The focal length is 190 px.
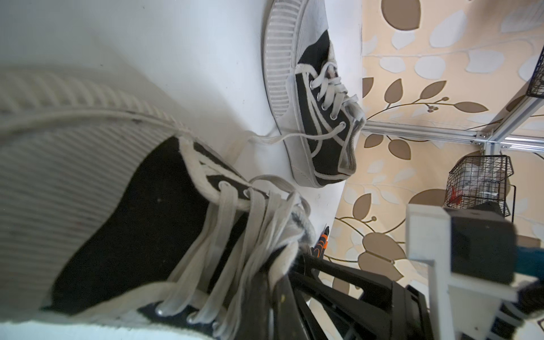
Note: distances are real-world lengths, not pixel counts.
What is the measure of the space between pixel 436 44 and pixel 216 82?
0.605m

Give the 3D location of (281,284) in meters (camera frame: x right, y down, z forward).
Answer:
(0.004, 0.045, 0.079)

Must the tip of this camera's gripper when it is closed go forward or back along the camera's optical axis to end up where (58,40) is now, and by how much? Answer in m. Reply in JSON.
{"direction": "back", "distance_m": 0.020}

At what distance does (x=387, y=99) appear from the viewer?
676 millimetres

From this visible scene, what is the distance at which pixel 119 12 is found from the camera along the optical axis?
0.292ft

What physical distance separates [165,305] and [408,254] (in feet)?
0.516

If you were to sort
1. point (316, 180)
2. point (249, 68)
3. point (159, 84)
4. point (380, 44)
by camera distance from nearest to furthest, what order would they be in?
point (159, 84), point (249, 68), point (316, 180), point (380, 44)

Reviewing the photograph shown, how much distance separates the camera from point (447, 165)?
67.4 centimetres

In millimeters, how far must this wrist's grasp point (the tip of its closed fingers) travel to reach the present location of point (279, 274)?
13

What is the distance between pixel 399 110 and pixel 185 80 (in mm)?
794

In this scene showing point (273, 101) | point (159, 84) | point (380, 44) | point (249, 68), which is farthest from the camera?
point (380, 44)

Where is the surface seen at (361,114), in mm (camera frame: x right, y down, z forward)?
(103, -58, 215)

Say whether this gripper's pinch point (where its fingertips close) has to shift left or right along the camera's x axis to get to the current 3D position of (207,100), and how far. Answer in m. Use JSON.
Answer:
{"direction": "left", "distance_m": 0.046}

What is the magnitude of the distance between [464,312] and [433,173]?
73.1 cm

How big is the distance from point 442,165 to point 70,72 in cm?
92.4

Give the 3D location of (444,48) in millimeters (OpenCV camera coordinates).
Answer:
(433, -284, 471)

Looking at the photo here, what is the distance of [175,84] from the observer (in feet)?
0.384

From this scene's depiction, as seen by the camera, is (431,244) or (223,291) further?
(431,244)

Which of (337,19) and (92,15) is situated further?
(337,19)

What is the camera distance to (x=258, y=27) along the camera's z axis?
170 millimetres

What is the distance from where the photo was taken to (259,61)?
18.0 centimetres

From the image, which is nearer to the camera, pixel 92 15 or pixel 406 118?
pixel 92 15

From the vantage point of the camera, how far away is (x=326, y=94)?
0.205 m

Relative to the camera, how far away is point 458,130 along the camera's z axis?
67.0 centimetres

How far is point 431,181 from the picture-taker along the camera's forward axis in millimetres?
676

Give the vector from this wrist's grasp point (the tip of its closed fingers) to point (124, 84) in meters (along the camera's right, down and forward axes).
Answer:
(-0.074, -0.091, 0.000)

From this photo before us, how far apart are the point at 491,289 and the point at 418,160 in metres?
0.742
